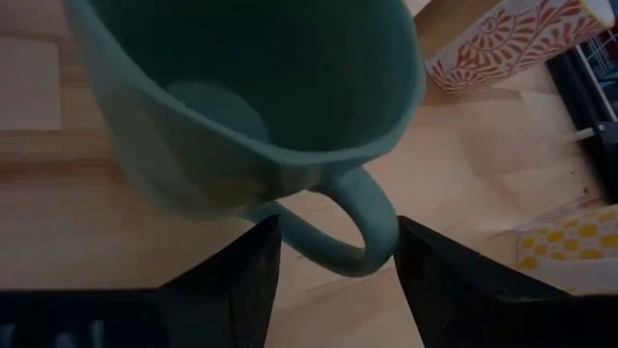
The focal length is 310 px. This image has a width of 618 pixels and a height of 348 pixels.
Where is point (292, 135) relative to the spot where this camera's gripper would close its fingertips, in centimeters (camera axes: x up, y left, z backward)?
(3.7, 1.9, -2.7)

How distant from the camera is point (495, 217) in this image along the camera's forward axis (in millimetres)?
262

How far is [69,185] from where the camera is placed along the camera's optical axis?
12.4cm

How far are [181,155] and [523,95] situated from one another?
41.3cm

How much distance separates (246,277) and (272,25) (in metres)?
0.093

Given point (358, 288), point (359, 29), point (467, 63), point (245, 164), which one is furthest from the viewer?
point (467, 63)

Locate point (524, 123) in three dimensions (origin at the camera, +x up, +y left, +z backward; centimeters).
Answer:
(6.0, -23.6, -34.2)

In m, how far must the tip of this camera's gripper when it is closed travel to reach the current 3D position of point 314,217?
0.067

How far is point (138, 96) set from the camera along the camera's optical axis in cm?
5.5

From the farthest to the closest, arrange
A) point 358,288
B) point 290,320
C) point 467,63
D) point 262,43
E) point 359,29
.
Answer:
point 467,63, point 358,288, point 290,320, point 262,43, point 359,29

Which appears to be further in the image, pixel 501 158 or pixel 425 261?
pixel 501 158

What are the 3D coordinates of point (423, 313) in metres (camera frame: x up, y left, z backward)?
(-0.036, -0.030, -0.082)

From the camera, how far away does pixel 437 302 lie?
7.5cm

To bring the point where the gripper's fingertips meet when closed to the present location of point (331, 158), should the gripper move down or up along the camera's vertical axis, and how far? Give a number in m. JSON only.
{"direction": "up", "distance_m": 0.023}

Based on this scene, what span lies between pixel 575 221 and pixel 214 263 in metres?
0.269

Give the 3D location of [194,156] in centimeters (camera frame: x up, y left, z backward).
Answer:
(0.5, 2.5, -6.7)

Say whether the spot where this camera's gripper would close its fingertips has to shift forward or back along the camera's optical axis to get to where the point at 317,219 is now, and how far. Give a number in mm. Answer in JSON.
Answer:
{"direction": "forward", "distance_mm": 67}

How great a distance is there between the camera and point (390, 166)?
21.7 cm

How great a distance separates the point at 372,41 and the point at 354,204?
0.053 meters

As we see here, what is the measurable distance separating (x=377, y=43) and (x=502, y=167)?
252 mm

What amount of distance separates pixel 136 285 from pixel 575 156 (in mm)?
479

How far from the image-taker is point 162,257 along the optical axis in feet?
0.439

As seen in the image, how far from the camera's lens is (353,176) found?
0.087 m

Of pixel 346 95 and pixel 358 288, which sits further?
pixel 358 288

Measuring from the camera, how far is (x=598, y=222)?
212 millimetres

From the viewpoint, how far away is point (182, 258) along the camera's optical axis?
5.42 inches

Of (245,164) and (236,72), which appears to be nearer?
(245,164)
